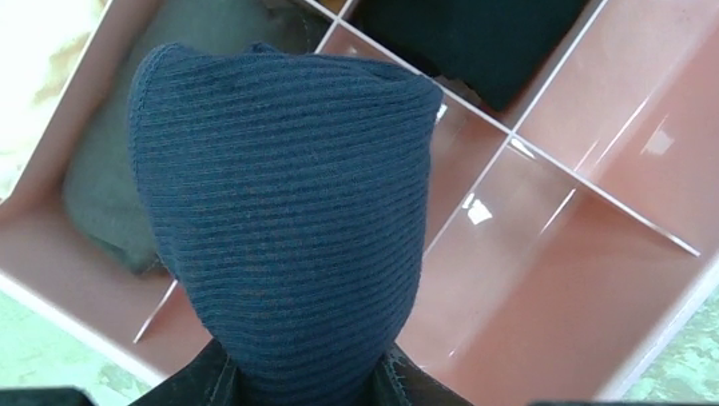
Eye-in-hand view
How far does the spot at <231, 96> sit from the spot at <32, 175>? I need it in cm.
12.2
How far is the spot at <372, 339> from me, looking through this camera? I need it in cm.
10.4
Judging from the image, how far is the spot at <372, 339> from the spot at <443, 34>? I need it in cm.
9.4
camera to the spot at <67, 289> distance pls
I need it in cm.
17.2
